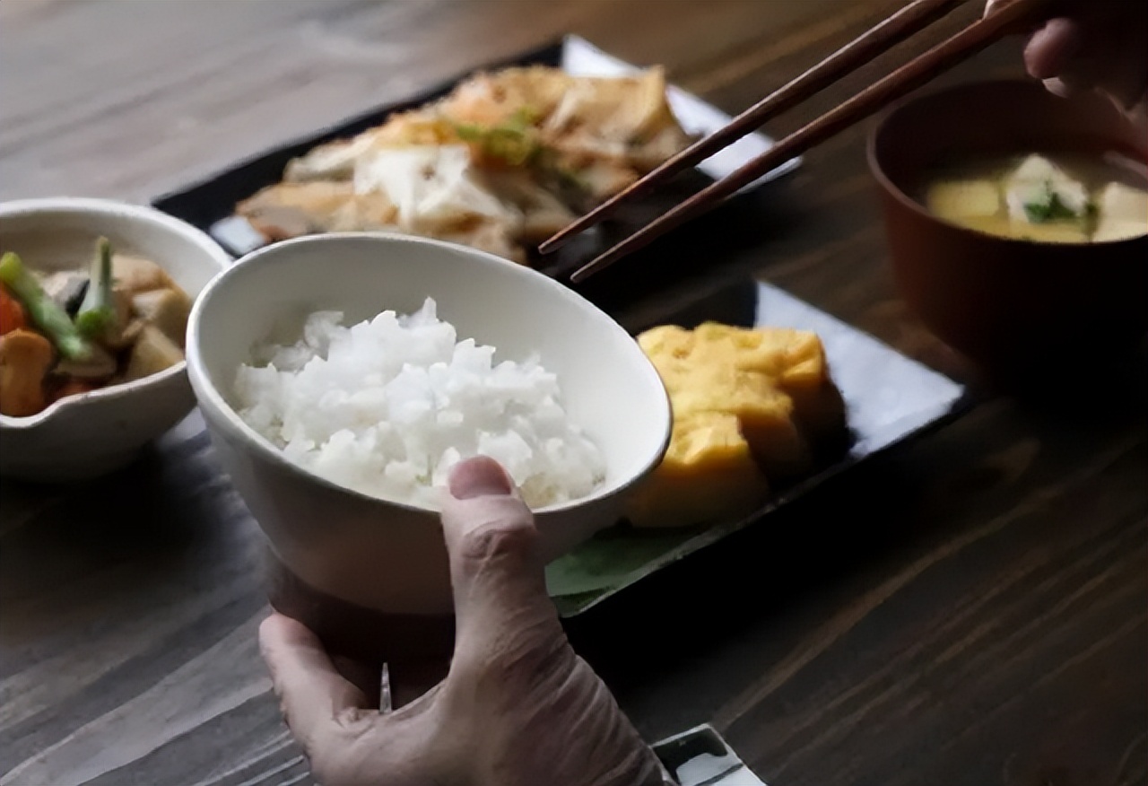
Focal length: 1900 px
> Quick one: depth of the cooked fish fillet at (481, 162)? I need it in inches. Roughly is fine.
I'd estimate 27 in.
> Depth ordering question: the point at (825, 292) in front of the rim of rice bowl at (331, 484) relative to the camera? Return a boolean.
False
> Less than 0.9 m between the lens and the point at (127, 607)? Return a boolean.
True
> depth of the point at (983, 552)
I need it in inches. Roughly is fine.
It's roughly 22 in from the lens.
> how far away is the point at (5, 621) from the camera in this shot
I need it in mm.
It's roughly 529 mm from the lens.
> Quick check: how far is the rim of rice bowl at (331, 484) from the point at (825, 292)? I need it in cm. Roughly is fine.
I get 30 cm.
